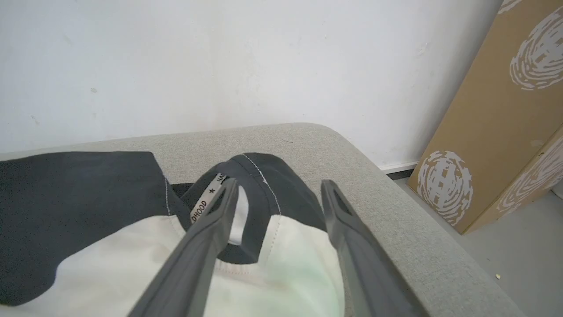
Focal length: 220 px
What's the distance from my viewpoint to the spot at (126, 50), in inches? Approximately 14.7 inches
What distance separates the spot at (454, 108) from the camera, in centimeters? Approximately 59.8 centimeters
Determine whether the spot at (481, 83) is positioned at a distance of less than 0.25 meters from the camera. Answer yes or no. No
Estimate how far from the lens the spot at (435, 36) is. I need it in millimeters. Approximately 522 millimeters
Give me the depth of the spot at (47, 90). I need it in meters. Approximately 0.372 meters
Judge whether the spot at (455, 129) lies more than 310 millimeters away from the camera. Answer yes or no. Yes
